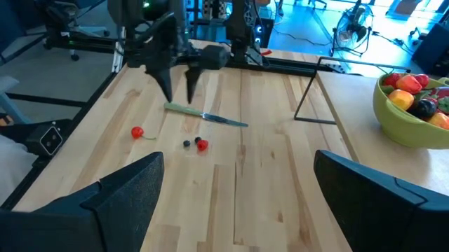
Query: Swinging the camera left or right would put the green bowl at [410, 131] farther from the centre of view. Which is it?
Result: left
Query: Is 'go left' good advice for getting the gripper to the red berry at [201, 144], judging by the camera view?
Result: yes
